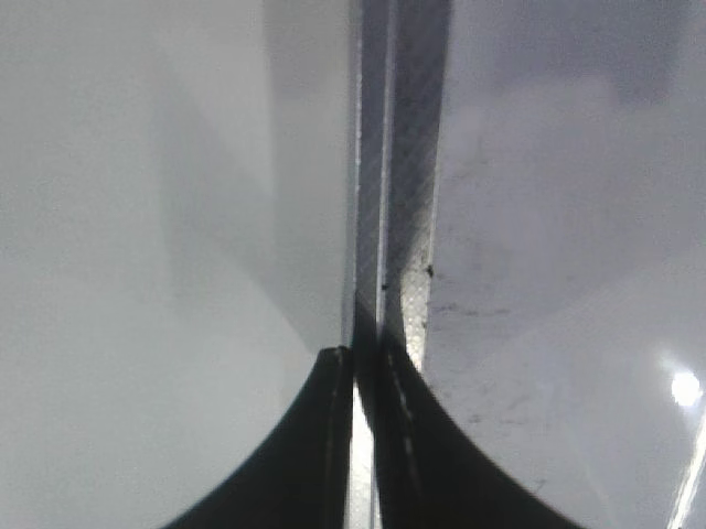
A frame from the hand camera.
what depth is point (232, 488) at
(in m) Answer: 0.069 m.
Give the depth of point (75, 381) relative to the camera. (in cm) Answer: 17.1 cm.
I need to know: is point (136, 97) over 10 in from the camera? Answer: No.
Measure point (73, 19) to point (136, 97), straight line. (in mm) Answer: 22 mm.
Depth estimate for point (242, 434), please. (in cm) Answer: 18.3 cm.
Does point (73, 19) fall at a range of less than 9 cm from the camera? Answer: No.
